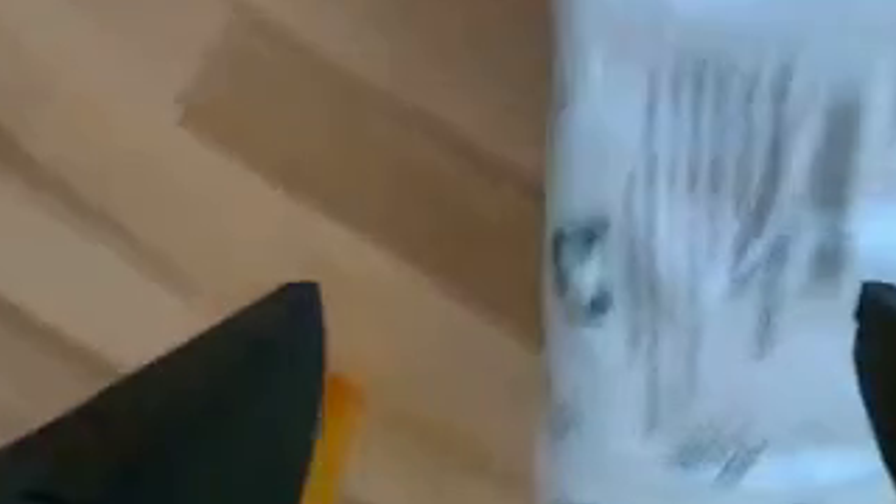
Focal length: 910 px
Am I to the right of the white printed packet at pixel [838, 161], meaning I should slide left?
No.
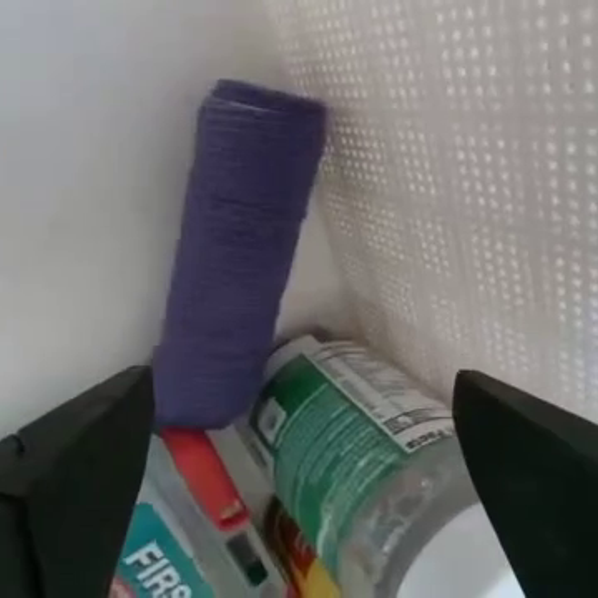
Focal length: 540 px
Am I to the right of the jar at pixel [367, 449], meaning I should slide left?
No.
